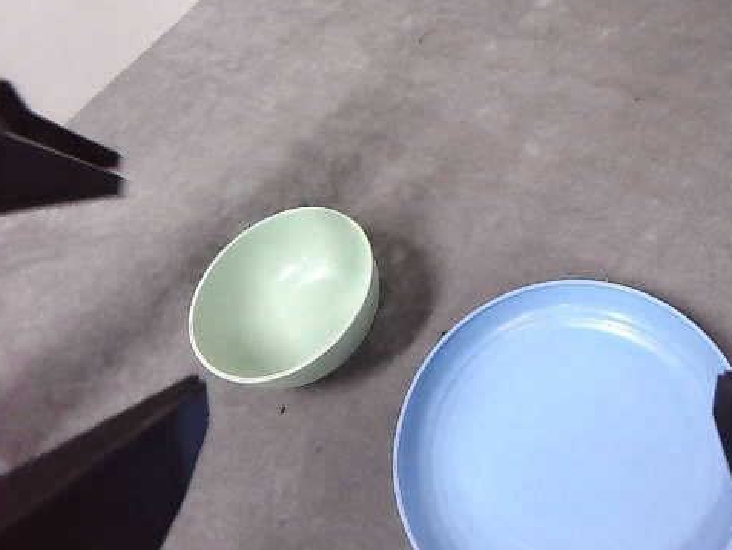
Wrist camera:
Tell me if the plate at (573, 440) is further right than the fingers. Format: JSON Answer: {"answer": true}
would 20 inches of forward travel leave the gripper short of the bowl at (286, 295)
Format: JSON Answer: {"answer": false}
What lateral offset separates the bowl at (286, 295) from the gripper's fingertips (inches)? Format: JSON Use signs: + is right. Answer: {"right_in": -5.3}
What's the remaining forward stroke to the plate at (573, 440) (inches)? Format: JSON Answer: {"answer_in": 9.0}
